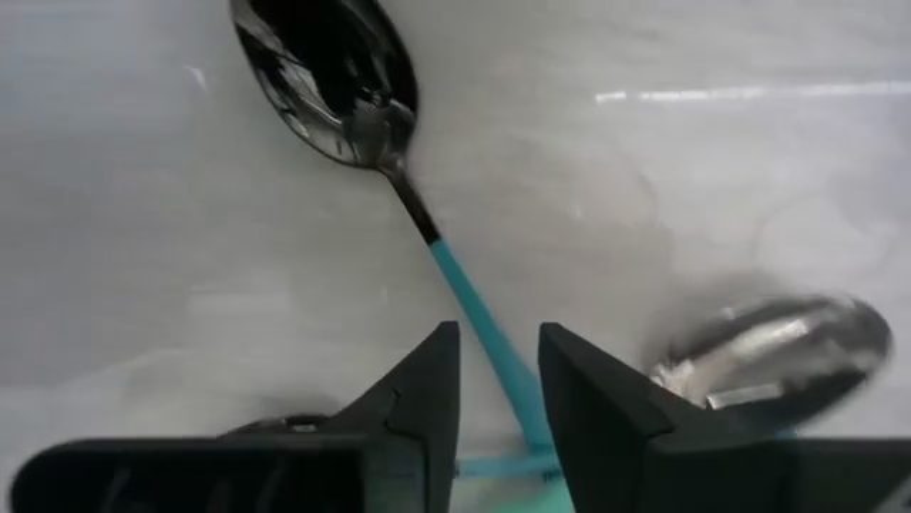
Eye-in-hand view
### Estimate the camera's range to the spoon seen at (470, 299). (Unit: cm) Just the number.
13.5

